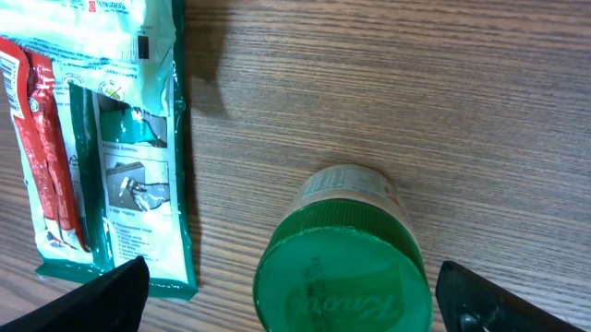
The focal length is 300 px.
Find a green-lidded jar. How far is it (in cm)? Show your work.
Pixel: (342, 279)
Endpoints: (267, 248), (418, 248)
Size in the image = 418 - 267 = 151 px
True size ~ 5.5 cm
Depth = focal length * true size / size in the image = 300 * 5.5 / 151 = 10.9 cm
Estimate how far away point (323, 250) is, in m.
0.10
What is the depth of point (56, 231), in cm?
21.6
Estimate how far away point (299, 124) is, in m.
0.18
